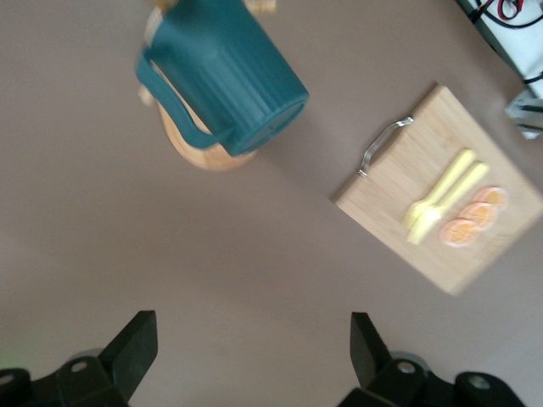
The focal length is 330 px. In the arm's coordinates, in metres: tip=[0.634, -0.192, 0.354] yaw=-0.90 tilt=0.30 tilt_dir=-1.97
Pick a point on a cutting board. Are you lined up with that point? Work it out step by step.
Cutting board: at (377, 199)
Where the gripper would land: (231, 169)
Gap right in the image ≈ 0.233 m
Gap up in the image ≈ -0.061 m
Image right, in the arm's axes = (cos(yaw), sin(yaw)) = (cos(-0.90), sin(-0.90)) = (0.622, -0.783)
Image up, in the arm's axes = (-sin(yaw), cos(yaw)) = (0.783, 0.622)
Move = gap right × image right + gap up × image up = 0.233 × (0.622, -0.783) + (-0.061) × (0.783, 0.622) = (0.097, -0.220) m
Goal = tip + move = (0.634, -0.192) + (0.097, -0.220) = (0.731, -0.412) m
Length of the move = √(0.097² + (-0.220)²) = 0.240 m
Lined up (within 0.02 m)? 0.240 ≥ 0.02, so no
